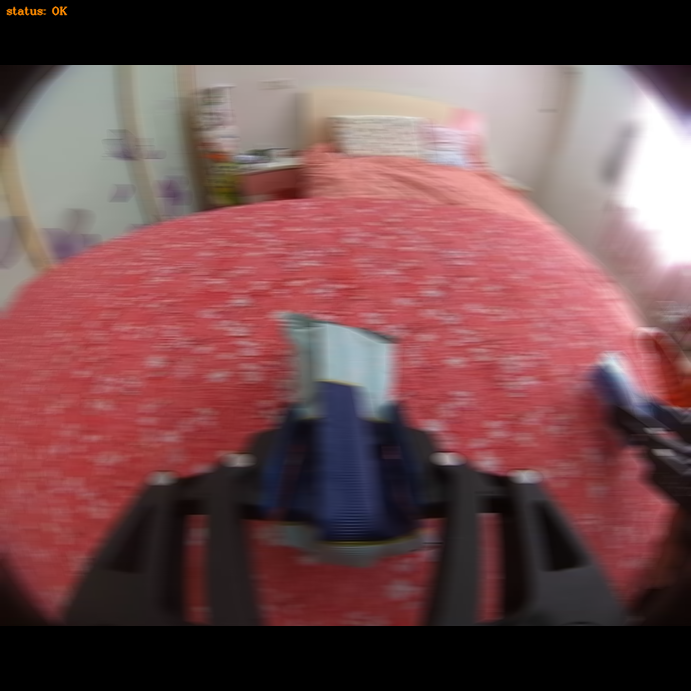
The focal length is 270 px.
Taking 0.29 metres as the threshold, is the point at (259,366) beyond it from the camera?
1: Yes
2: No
2: No
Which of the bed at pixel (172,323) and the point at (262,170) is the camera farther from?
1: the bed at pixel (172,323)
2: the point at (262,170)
2: the point at (262,170)
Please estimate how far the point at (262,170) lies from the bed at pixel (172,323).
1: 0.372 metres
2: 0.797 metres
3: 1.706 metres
3: 1.706 metres
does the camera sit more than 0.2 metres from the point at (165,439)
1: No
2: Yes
1: No
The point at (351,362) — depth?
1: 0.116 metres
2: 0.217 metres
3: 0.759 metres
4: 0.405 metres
1: 0.116 metres
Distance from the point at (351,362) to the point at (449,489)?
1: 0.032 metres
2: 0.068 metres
2: 0.068 metres
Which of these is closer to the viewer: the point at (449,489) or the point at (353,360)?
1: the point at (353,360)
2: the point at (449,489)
2: the point at (449,489)
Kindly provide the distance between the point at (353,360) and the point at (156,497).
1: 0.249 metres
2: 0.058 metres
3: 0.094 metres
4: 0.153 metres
3: 0.094 metres
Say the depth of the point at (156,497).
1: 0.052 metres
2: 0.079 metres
1: 0.052 metres
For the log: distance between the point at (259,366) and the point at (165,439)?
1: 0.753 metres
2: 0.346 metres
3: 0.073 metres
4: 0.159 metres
3: 0.073 metres
